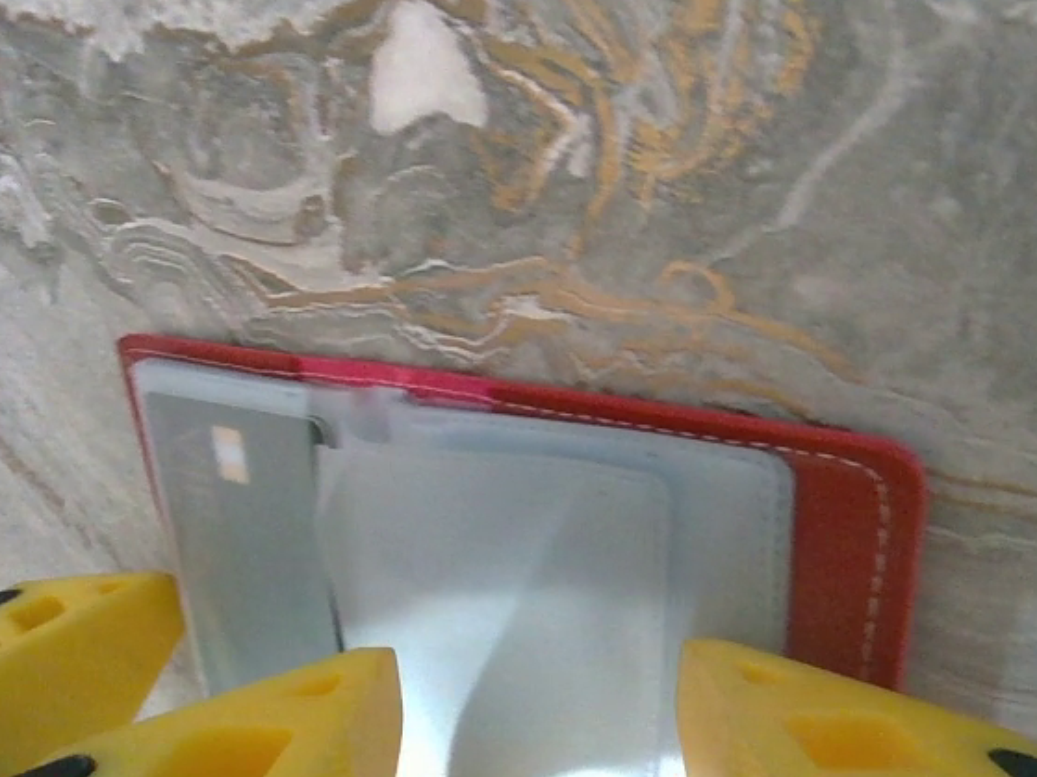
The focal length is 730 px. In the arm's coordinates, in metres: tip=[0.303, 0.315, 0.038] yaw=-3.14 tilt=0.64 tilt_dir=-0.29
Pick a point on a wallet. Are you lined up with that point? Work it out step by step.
Wallet: at (535, 540)
Where the gripper would land if lowered straight down: (594, 627)
Error right in the image ≈ -0.009 m
Error up in the image ≈ 0.012 m
Image right, in the arm's axes = (cos(yaw), sin(yaw)) = (cos(-3.14), sin(-3.14)) = (-1.000, -0.002)
Image up, in the arm's axes = (-sin(yaw), cos(yaw)) = (0.002, -1.000)
Move = error right × image right + error up × image up = -0.009 × (-1.000, -0.002) + 0.012 × (0.002, -1.000) = (0.009, -0.012) m
Goal = tip + move = (0.303, 0.315) + (0.009, -0.012) = (0.312, 0.303) m
Length of the move = √(0.009² + (-0.012)²) = 0.015 m
Lined up (within 0.02 m)? 0.015 < 0.02, so yes
